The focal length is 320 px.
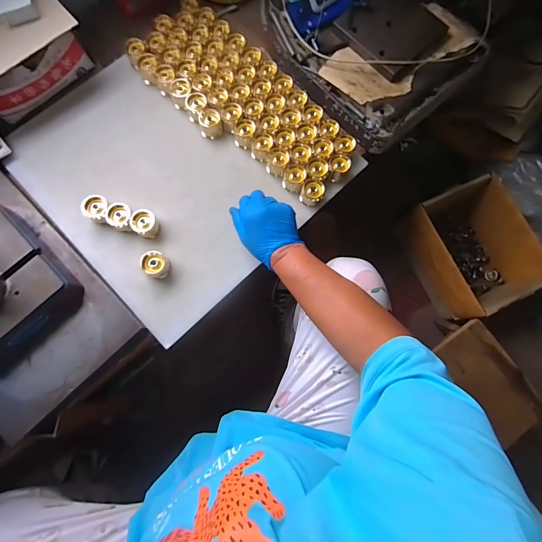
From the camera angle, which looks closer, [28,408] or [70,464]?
[28,408]

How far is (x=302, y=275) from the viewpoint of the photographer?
456 millimetres

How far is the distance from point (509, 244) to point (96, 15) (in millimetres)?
1155

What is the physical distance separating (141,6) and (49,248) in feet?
1.805

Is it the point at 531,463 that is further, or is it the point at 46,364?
the point at 531,463

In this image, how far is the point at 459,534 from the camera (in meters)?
0.190

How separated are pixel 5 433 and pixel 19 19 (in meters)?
0.654

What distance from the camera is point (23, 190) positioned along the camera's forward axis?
58.3cm

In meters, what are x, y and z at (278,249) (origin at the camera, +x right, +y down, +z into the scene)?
(0.011, -0.032, 0.479)

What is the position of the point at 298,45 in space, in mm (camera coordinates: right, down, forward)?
(54, -441, 634)

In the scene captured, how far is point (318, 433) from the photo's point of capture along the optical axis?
48.3cm

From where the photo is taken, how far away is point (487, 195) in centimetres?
95.0

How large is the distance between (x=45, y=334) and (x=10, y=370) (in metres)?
0.070

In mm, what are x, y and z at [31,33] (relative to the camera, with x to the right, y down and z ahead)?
(-399, -394, 539)

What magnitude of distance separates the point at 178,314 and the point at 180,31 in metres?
0.555

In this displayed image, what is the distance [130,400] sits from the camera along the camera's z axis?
845 millimetres

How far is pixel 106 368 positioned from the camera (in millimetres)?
519

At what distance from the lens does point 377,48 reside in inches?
24.31

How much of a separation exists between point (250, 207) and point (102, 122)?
401 mm

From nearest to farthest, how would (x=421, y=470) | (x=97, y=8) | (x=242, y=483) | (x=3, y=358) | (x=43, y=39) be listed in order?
(x=421, y=470), (x=242, y=483), (x=3, y=358), (x=43, y=39), (x=97, y=8)

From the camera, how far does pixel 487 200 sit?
953 millimetres

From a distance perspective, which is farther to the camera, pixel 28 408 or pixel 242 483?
pixel 28 408

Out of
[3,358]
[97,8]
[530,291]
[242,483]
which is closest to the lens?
[242,483]
